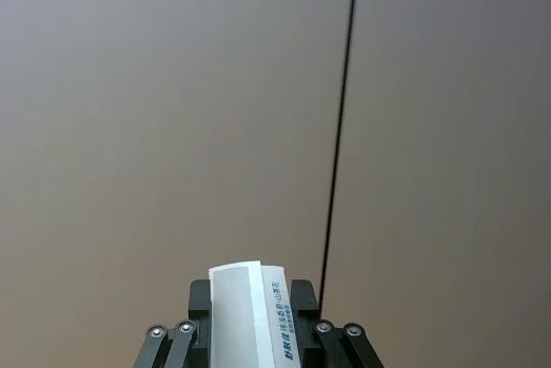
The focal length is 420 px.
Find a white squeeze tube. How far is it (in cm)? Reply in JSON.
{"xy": [254, 347], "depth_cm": 14.9}
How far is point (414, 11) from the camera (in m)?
0.321
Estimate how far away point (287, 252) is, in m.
0.347
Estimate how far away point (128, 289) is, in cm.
33.4
